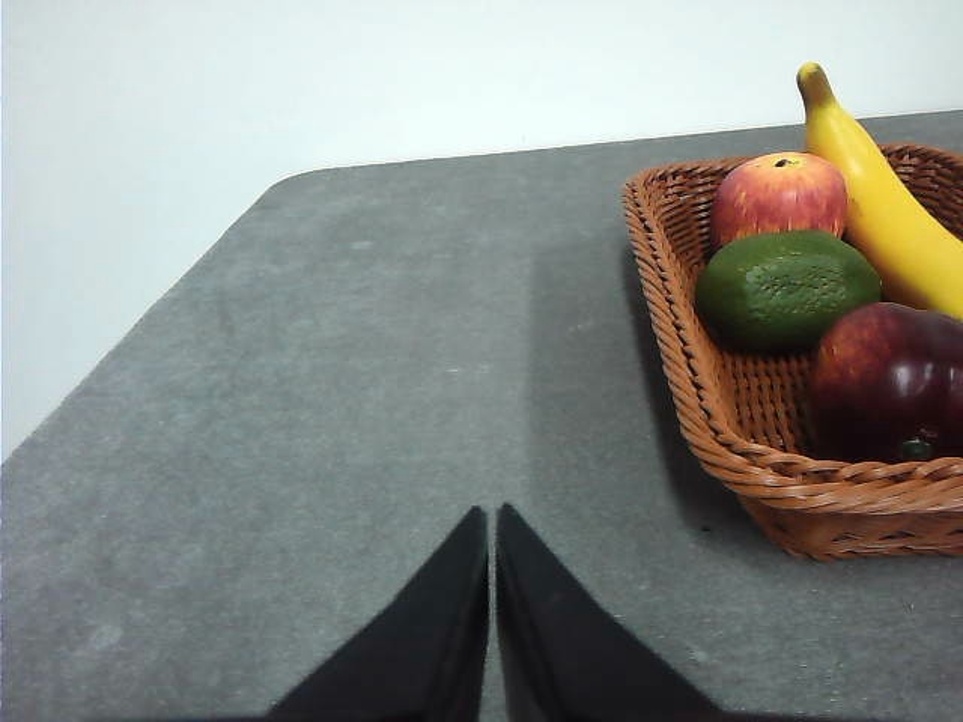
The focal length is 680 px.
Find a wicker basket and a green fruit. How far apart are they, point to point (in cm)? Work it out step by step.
Wicker basket: pixel (820, 507), depth ≈ 19.6 cm
Green fruit: pixel (774, 289), depth ≈ 30.8 cm
Offset across the image ≈ 8.1 cm
Depth offset = 30.8 − 19.6 = 11.2 cm
Total distance = √(offset across the image² + depth offset²) = √(8.1² + 11.2²) = 13.8 cm
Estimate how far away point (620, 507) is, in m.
0.276
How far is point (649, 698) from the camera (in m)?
0.069
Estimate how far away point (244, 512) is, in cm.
29.7
